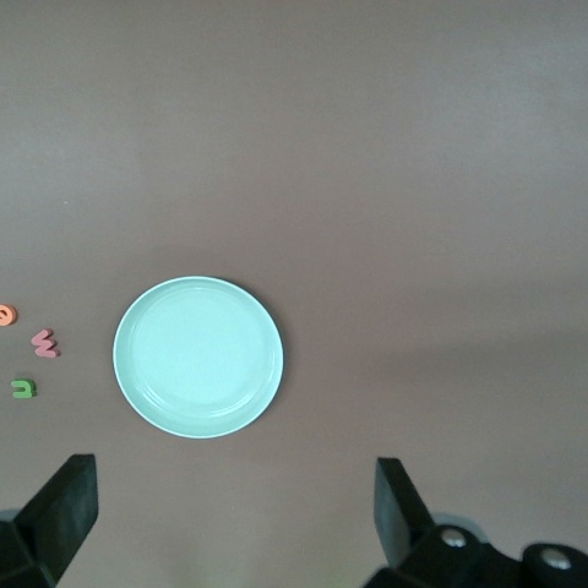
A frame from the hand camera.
How far away along the pointing direction is the round mint-green plate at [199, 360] from the gripper fingertips?
40.8 centimeters
State whether the round mint-green plate appears left or right of the gripper.
Left
